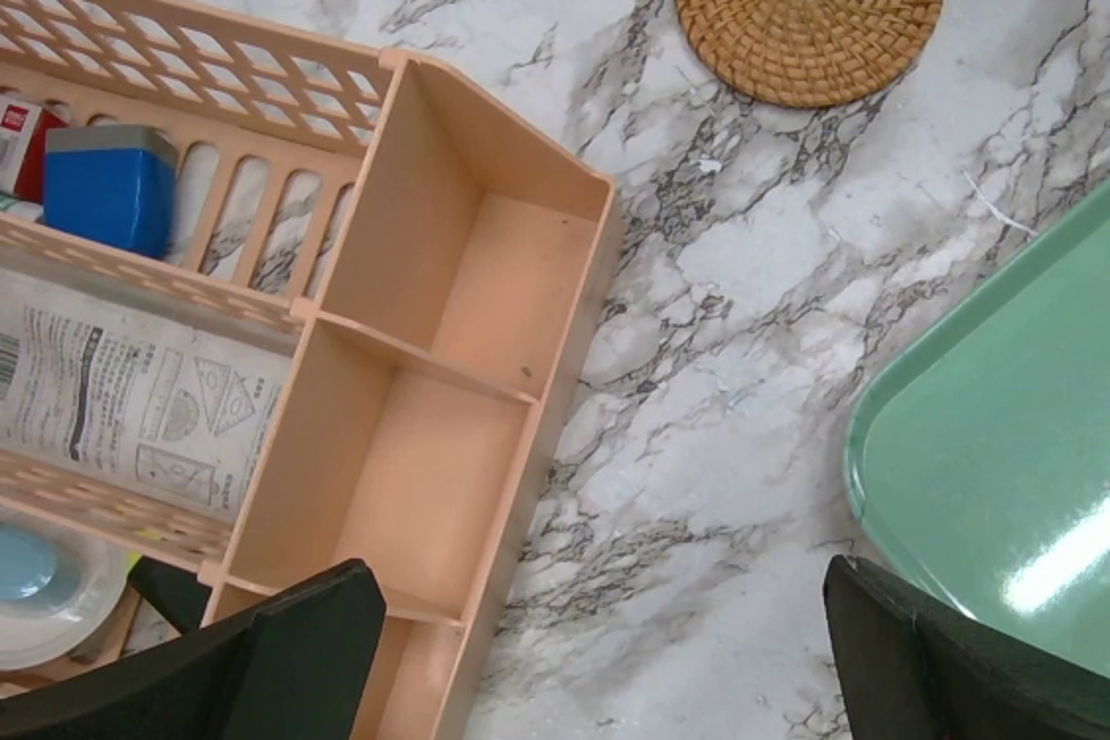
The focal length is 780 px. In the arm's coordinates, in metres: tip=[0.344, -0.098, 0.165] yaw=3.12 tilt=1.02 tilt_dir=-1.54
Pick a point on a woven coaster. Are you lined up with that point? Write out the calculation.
Woven coaster: pixel (785, 50)
Where the gripper would land if it went straight down: (649, 583)
Error right in the picture ≈ 0.055 m
Error up in the picture ≈ 0.210 m
Picture right, in the arm's axes = (cos(yaw), sin(yaw)) = (cos(3.12), sin(3.12)) = (-1.000, 0.022)
Picture up, in the arm's axes = (-sin(yaw), cos(yaw)) = (-0.022, -1.000)
Move = error right * picture right + error up * picture up = 0.055 * (-1.000, 0.022) + 0.210 * (-0.022, -1.000) = (-0.060, -0.209) m
Target = tip + move = (0.344, -0.098) + (-0.060, -0.209) = (0.284, -0.307) m
Length of the move = sqrt((-0.060)^2 + (-0.209)^2) = 0.217 m
Lined up (within 0.02 m)? 0.217 >= 0.02, so no
